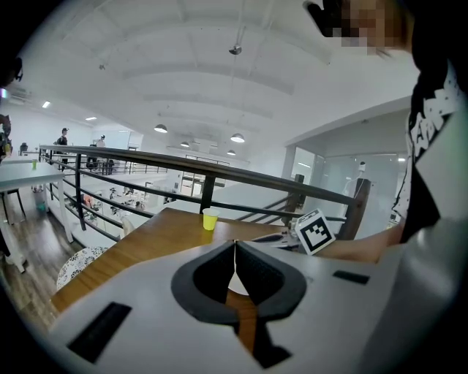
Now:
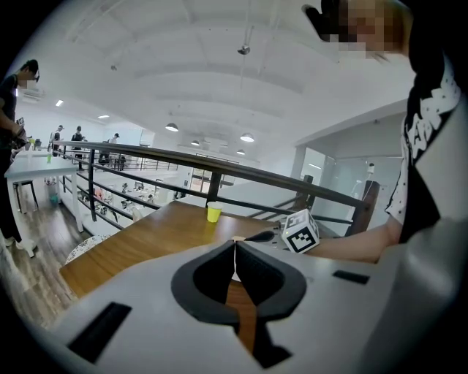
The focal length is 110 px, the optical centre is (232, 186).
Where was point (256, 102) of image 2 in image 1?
[246, 103]
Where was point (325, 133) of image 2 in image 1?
[314, 133]
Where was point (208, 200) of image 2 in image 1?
[202, 206]
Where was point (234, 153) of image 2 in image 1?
[224, 153]
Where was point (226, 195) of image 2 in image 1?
[218, 198]
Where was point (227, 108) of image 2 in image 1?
[216, 109]
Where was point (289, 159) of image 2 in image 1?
[279, 159]
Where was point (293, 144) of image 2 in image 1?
[283, 144]
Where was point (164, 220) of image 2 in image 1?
[159, 230]
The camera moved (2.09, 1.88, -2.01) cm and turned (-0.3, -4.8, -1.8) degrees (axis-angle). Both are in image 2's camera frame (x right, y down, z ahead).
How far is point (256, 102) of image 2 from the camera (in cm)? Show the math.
Match in image 1: (246, 103)
Lens distortion: too large to triangulate
Estimated depth ≈ 306.5 cm
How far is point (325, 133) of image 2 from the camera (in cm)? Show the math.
Match in image 1: (314, 133)
Lens distortion: too large to triangulate
Estimated depth ≈ 173.3 cm
